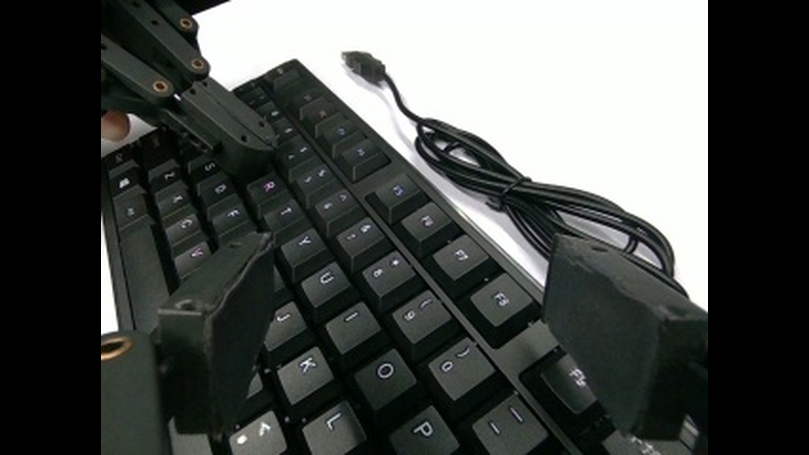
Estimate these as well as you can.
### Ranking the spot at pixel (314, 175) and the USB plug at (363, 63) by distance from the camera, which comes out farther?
The USB plug at (363, 63).

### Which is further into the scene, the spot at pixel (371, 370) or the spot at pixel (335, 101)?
The spot at pixel (335, 101).

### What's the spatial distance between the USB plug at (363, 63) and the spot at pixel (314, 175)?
About 10.4 centimeters.

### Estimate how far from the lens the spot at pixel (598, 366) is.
About 7.9 centimeters.

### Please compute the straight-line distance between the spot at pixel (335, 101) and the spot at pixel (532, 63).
About 11.4 centimeters.

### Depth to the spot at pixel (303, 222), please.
About 15.6 centimeters.

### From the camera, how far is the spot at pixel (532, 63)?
About 23.7 centimeters.

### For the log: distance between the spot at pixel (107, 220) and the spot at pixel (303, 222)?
About 10.3 centimeters.

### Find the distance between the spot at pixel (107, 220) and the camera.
About 18.1 centimeters.

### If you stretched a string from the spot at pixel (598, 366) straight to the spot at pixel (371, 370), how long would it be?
About 6.1 centimeters.

